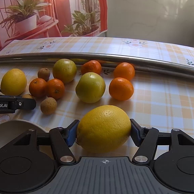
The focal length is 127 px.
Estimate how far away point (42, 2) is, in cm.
54.7
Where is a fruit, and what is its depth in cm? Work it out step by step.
Position in the image: (90, 87)
Opposite edges: (83, 101), (98, 74)
Size in pixels = sqrt((98 - 83)**2 + (101 - 74)**2) = 31 px
Actual size ~ 4.6 cm
Distance from the camera = focal length * actual size / size in pixels = 127 * 4.6 / 31 = 18.8 cm
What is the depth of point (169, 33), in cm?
110.5
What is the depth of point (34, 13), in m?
0.553
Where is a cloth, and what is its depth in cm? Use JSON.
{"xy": [177, 103], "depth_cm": 19.3}
